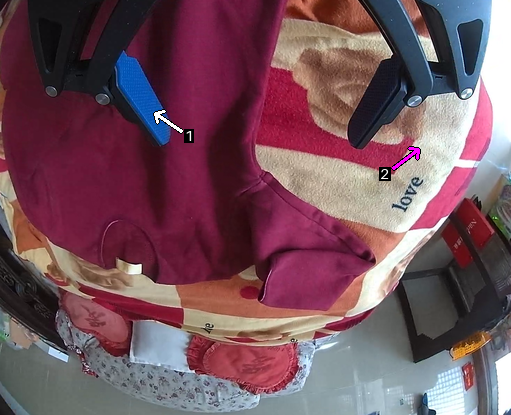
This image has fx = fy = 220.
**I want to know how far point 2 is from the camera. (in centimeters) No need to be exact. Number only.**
18

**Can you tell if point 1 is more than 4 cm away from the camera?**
Yep

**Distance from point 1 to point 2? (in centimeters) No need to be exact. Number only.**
25

